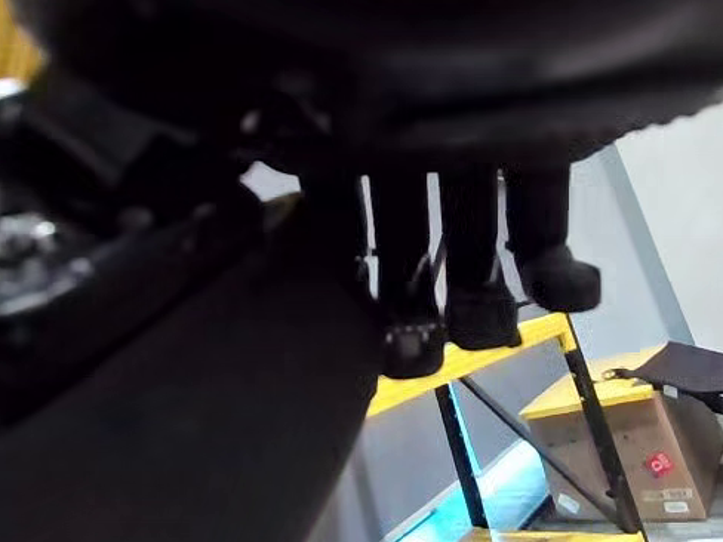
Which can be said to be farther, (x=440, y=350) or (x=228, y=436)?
(x=440, y=350)

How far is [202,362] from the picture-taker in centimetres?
6.5

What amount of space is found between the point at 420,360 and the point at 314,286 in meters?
0.036

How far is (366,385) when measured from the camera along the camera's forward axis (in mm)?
88

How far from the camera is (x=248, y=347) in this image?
7.0 cm

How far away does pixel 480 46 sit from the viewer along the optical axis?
49mm

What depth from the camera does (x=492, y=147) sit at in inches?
2.56

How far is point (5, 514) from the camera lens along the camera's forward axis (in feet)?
0.168

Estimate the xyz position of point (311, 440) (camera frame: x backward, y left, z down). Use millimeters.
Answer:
(-77, 8, 29)

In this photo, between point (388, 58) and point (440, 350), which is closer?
point (388, 58)

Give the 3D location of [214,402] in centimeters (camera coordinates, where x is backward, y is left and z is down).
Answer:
(-6.5, 2.1, 1.9)

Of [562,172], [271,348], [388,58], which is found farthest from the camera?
[562,172]

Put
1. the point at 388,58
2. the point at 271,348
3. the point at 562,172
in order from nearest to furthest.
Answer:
the point at 388,58, the point at 271,348, the point at 562,172

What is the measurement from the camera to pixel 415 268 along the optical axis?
4.03 inches

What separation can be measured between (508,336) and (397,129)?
2.76 inches

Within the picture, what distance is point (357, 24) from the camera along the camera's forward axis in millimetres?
48

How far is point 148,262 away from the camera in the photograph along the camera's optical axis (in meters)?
0.060

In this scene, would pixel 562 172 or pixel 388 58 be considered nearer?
pixel 388 58

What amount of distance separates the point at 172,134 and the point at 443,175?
0.177 feet

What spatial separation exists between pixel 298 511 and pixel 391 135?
61mm

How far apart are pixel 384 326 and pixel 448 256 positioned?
25 millimetres

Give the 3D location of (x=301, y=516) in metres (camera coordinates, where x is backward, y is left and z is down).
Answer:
(-0.074, 0.010, 0.040)
